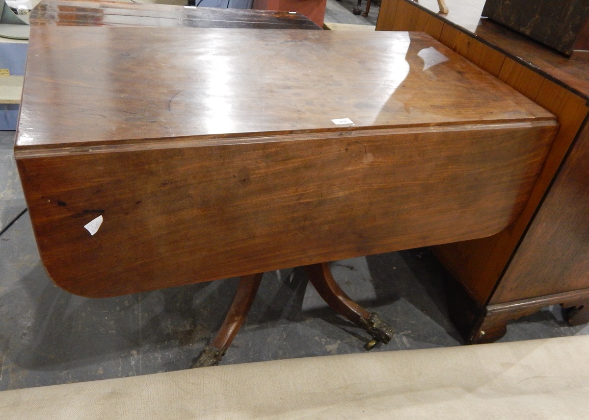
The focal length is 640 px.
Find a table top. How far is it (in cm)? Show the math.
Position in the image: (247, 86)
Edge pixels: (24, 86), (544, 111)
Size in the image = √((544 − 24)² + (111 − 86)²) = 521 px
Physical size ≈ 102.3 cm
Depth = focal length × physical size ÷ size in the image = 640 × 102.3 ÷ 521 = 125.7 cm
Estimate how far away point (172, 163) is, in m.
1.057
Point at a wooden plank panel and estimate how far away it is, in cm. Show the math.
Position in the image: (268, 199)
Edge pixels: (33, 228), (536, 170)
Size in the image = √((536 − 33)² + (228 − 170)²) = 506 px
Physical size ≈ 92.3 cm
Depth = focal length × physical size ÷ size in the image = 640 × 92.3 ÷ 506 = 116.7 cm
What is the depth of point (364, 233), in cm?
127.9
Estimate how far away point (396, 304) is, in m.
1.827
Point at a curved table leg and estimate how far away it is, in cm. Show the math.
Position in the image: (230, 321)
Edge pixels: (202, 367), (258, 273)
Size in the image = √((258 − 202)² + (367 − 273)²) = 109 px
Physical size ≈ 27.5 cm
Depth = focal length × physical size ÷ size in the image = 640 × 27.5 ÷ 109 = 161.5 cm
